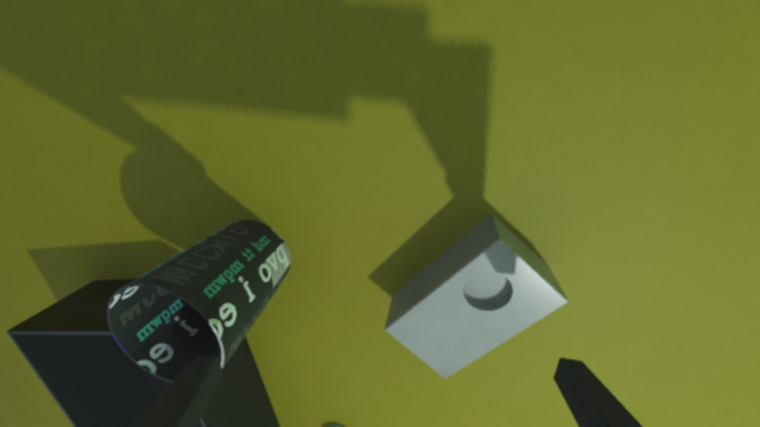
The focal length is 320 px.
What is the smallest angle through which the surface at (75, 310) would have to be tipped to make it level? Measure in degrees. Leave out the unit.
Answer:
90
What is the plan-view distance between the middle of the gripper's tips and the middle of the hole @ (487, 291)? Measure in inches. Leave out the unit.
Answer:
1.4
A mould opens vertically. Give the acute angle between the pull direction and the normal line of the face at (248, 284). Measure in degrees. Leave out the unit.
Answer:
87
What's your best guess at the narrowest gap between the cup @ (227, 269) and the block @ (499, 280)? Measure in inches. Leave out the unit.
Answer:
2.3
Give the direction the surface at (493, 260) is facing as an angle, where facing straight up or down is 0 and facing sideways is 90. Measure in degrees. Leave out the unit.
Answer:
0
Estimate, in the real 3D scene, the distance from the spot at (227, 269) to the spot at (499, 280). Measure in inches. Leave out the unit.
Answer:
4.5
